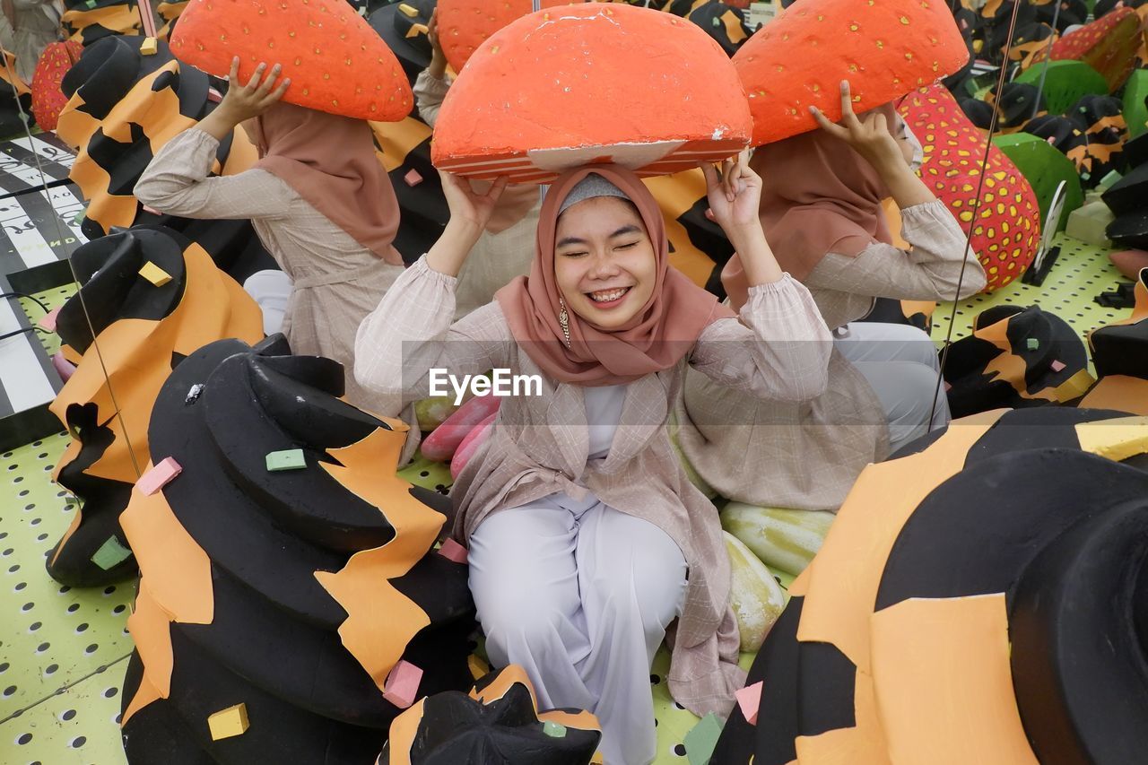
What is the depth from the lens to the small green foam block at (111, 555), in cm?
127.0
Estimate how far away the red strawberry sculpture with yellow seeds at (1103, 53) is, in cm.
220.7
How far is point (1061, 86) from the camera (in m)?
2.137
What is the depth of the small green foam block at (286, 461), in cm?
91.2
